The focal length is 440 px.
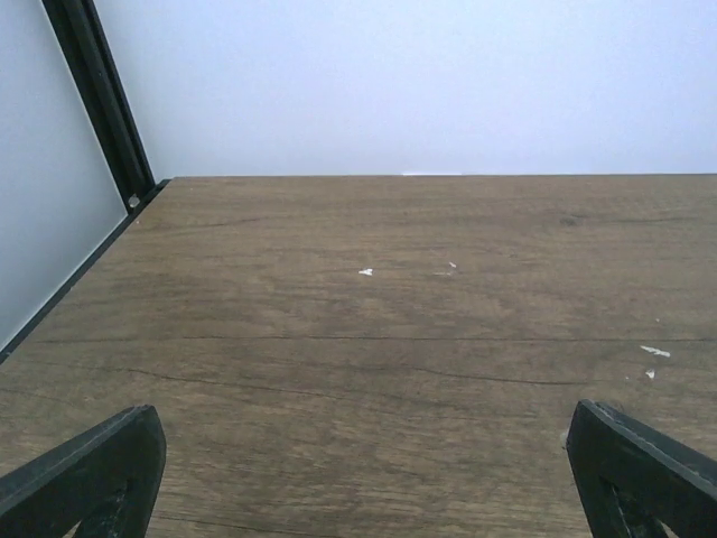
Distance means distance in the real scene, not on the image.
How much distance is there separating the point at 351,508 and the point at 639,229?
1.034 ft

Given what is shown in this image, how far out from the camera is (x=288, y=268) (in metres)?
0.328

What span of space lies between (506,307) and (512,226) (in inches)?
4.17

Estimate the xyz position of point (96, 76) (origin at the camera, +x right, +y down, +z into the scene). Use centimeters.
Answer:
(-25.8, -19.0, 42.1)

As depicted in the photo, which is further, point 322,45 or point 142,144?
point 142,144

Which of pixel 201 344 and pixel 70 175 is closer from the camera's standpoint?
pixel 201 344

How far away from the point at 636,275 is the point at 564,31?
24.0cm

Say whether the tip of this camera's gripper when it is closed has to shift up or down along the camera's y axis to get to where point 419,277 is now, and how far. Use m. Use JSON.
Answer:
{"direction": "up", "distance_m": 0.031}

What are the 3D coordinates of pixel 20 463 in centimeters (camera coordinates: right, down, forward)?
(-16.3, 9.1, 20.6)

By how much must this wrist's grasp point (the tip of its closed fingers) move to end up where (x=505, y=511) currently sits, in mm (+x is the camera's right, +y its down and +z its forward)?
(59, 65, 87)

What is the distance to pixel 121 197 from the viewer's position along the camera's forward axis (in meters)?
0.493

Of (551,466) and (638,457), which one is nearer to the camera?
(638,457)

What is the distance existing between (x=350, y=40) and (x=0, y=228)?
0.336 meters

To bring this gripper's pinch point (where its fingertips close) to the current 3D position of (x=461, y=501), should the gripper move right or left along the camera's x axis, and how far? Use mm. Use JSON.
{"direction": "right", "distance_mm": 41}

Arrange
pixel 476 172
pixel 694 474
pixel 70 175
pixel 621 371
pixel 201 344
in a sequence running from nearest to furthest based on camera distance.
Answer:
pixel 694 474 → pixel 621 371 → pixel 201 344 → pixel 70 175 → pixel 476 172

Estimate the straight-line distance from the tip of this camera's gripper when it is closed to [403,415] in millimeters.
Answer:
133

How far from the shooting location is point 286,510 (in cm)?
18.6

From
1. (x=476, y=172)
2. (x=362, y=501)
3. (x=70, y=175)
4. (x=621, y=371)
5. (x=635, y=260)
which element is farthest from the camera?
(x=476, y=172)

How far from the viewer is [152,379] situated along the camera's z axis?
0.246m

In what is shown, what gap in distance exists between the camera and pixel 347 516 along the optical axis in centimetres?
18.3

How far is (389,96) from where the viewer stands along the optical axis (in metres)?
0.441

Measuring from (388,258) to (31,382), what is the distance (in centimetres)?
23.7

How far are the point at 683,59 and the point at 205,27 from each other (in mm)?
451

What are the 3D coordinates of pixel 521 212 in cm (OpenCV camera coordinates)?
(13.9, -5.3, 38.3)

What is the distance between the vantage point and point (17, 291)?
354 millimetres

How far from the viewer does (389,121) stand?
45.6cm

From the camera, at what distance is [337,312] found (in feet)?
0.940
